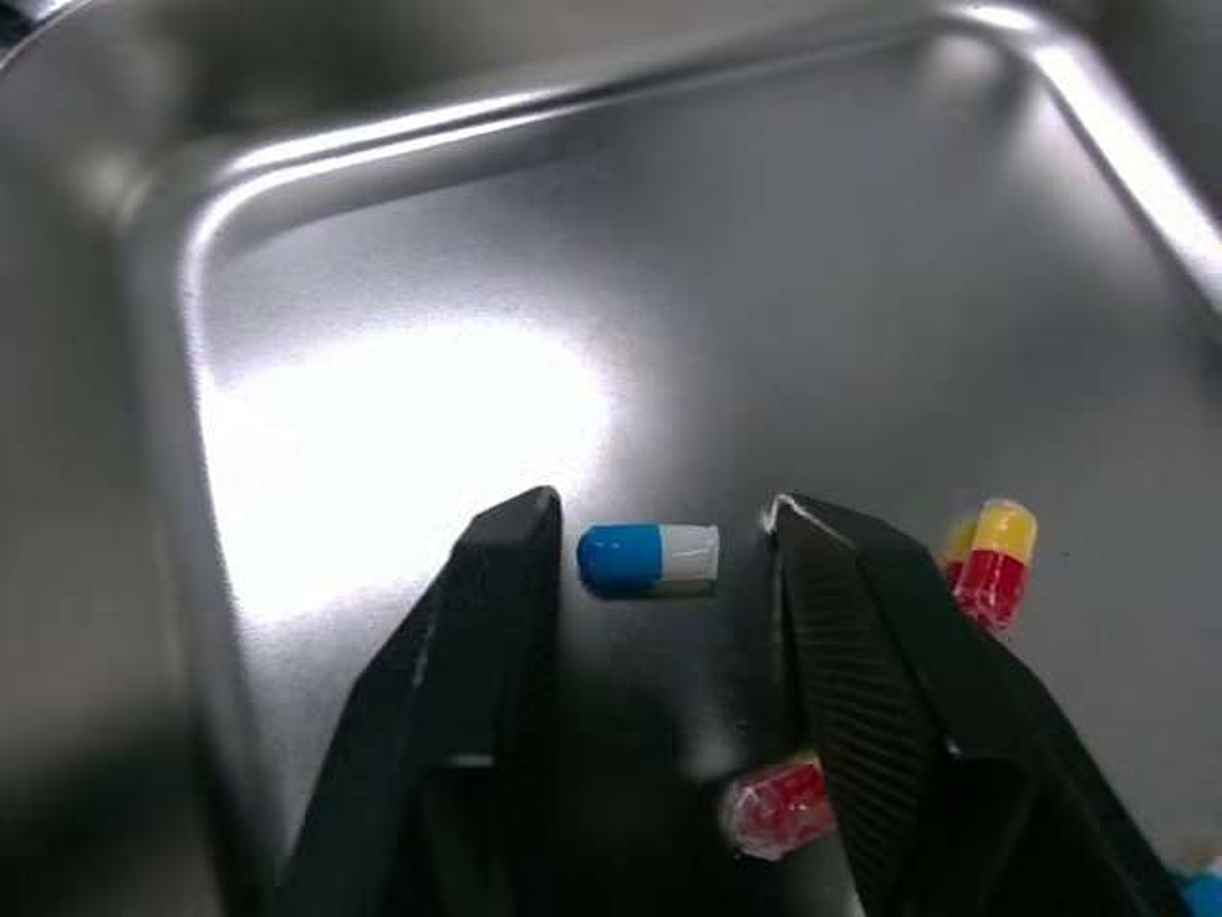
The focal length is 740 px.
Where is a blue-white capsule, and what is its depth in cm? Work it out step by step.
Position in the image: (650, 556)
Opposite edges: (579, 556), (716, 556)
Size in the image = 716 − 579 = 137 px
True size ≈ 1.9 cm
Depth = focal length × true size ÷ size in the image = 740 × 1.9 ÷ 137 = 10.3 cm
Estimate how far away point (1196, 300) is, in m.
0.124
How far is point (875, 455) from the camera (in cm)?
11.0
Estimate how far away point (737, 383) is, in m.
0.112
